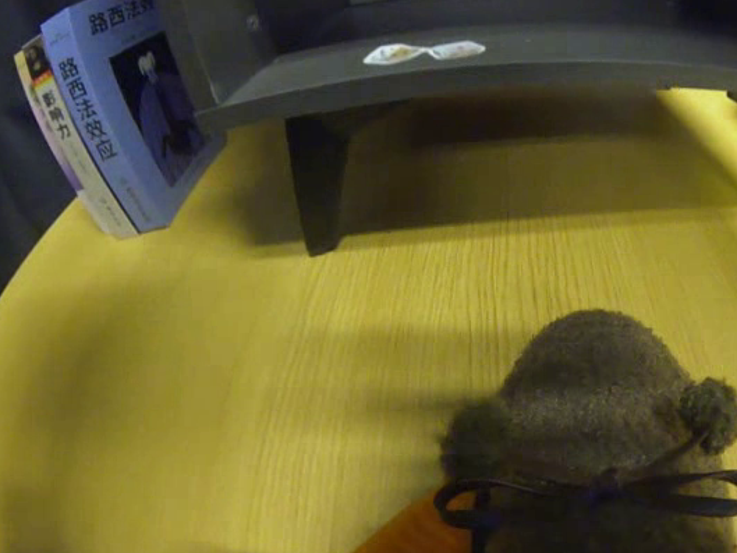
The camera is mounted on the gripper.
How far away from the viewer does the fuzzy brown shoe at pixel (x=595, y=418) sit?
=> 117 millimeters.
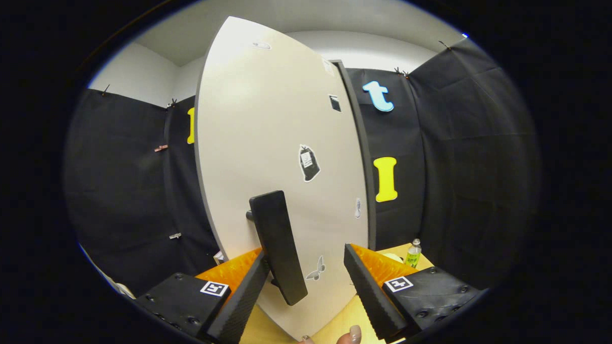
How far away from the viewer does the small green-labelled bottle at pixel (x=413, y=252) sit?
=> 486 millimeters.
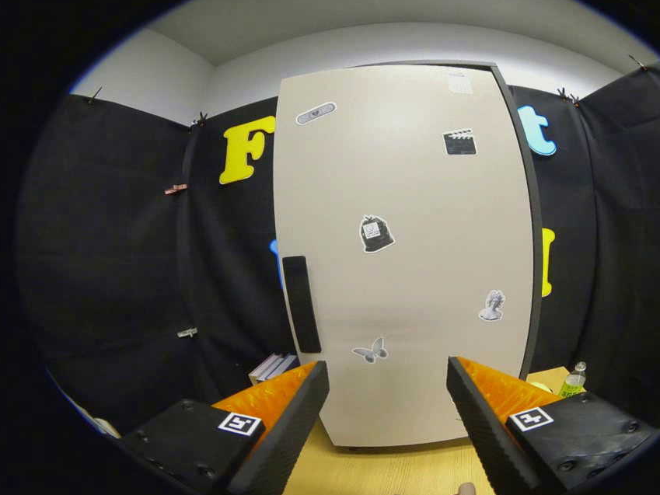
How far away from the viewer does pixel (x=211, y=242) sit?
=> 910 millimeters.
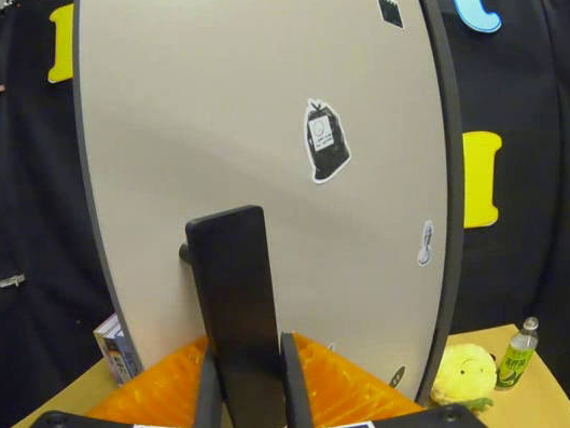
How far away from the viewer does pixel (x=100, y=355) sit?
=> 908 millimeters.
